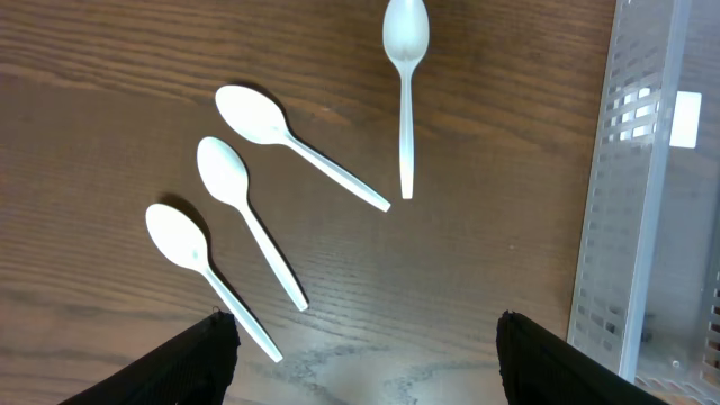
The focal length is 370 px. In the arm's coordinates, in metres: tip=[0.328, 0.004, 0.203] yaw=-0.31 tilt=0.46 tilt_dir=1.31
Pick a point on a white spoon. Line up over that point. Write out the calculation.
White spoon: pixel (406, 24)
Where the gripper would land: (366, 244)
Gap right in the picture ≈ 0.030 m
Gap up in the picture ≈ 0.178 m
Picture right, in the arm's axes = (cos(yaw), sin(yaw)) = (cos(-0.31), sin(-0.31)) = (0.952, -0.305)
Picture up, in the arm's axes = (-sin(yaw), cos(yaw)) = (0.305, 0.952)
Move = gap right * picture right + gap up * picture up = 0.030 * (0.952, -0.305) + 0.178 * (0.305, 0.952) = (0.083, 0.160) m
New position = tip + move = (0.328, 0.004) + (0.083, 0.160) = (0.411, 0.164) m
Length of the move = sqrt(0.083^2 + 0.160^2) = 0.180 m
Lined up to begin with (within 0.02 m)? 0.180 >= 0.02, so no
